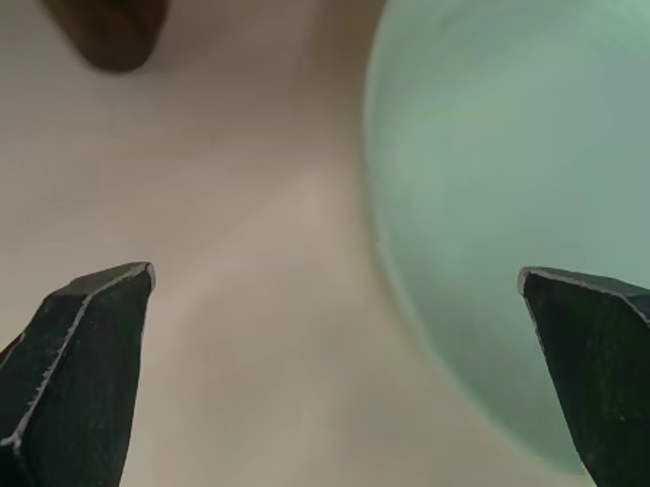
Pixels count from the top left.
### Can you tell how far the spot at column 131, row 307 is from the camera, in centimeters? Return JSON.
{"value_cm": 8.9}

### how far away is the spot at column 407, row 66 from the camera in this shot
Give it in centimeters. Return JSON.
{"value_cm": 17.9}

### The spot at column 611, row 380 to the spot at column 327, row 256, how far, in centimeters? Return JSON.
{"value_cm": 9.5}

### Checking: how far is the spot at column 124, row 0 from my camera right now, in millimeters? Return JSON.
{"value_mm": 138}

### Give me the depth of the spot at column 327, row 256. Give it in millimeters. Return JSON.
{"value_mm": 166}

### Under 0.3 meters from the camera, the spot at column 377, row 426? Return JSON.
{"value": true}

